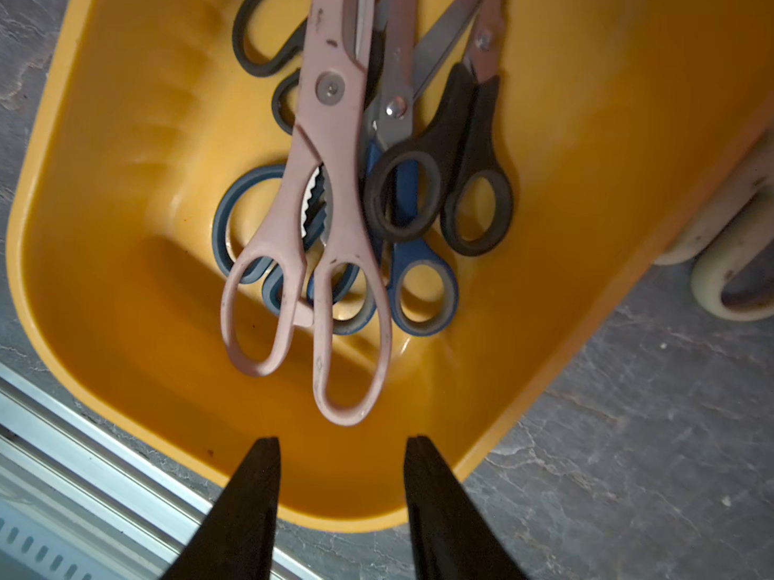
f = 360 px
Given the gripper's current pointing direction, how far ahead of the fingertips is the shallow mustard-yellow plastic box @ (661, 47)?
7.5 cm
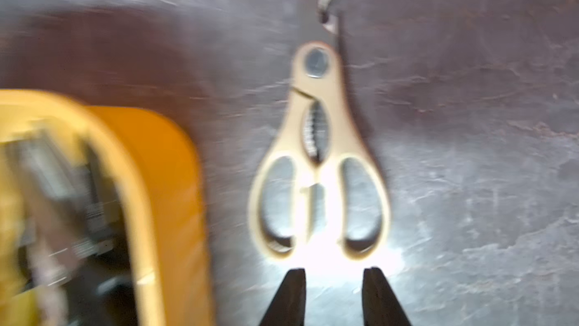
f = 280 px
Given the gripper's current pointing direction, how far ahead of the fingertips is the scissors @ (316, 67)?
9.4 cm
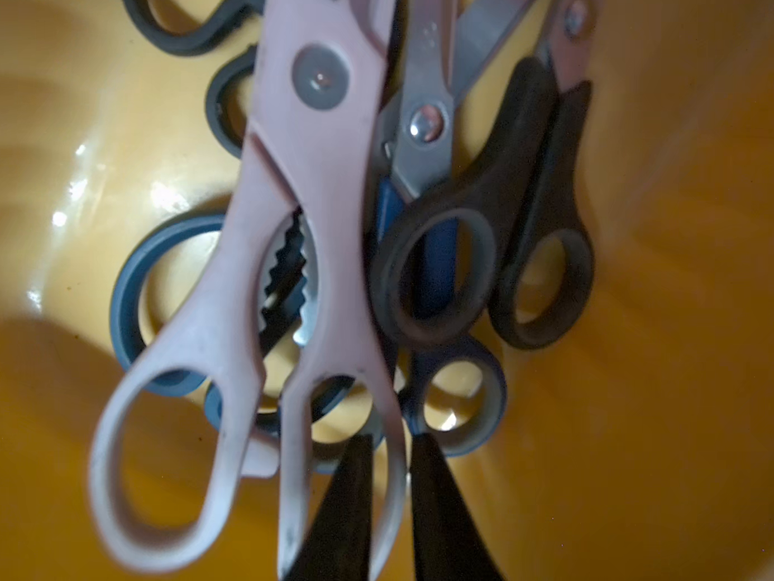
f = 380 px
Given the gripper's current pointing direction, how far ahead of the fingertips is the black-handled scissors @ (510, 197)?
2.1 cm
